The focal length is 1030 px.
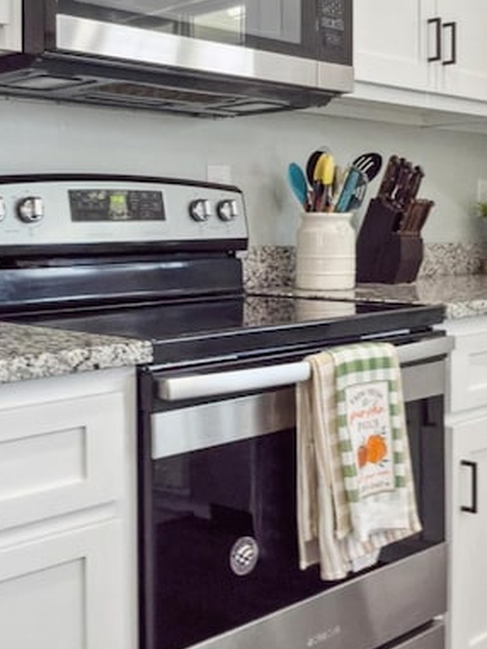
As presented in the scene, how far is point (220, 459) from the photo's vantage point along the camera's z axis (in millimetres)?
1540

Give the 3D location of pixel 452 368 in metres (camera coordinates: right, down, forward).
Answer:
(0.42, 0.09, 2.07)

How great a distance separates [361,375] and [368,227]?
0.93 meters

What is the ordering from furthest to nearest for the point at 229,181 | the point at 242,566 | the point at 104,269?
the point at 229,181
the point at 104,269
the point at 242,566

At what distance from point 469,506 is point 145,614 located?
90cm

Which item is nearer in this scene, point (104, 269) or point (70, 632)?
point (70, 632)

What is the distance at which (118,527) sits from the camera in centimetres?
142

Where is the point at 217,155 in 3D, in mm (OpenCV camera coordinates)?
(-61, -389, 2396)

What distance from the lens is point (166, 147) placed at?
228 cm

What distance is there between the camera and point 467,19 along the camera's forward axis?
2.63 meters

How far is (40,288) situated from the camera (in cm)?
191

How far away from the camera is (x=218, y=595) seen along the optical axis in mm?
1541

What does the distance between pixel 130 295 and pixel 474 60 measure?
3.94ft

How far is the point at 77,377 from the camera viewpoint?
135 cm

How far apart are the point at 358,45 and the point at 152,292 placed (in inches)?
28.9

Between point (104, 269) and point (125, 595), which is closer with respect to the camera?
point (125, 595)

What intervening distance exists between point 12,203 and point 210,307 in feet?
1.41

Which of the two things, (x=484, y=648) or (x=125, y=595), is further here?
(x=484, y=648)

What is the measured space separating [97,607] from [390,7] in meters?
1.58

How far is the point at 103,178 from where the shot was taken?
2033mm

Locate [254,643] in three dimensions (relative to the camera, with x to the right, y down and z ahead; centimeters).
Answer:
(2, 49, 159)

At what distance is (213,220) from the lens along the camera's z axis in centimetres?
225

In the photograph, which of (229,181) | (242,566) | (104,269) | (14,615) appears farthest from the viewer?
(229,181)
